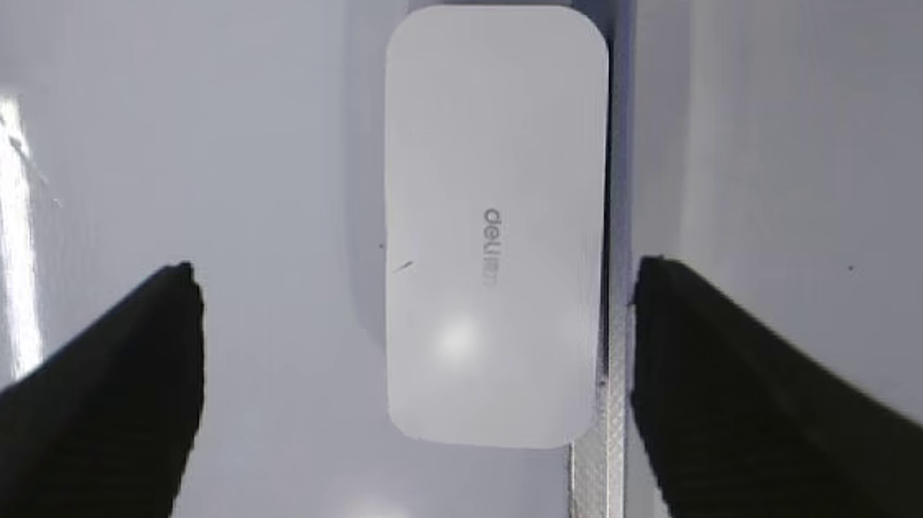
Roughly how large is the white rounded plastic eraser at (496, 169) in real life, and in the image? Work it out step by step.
Real size ≈ 13.0 cm
Endpoints: (496, 7), (496, 444)
Size in pixels = 444 - 7 = 437 px
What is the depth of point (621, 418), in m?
0.27
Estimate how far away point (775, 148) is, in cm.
25.5
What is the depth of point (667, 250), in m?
0.27
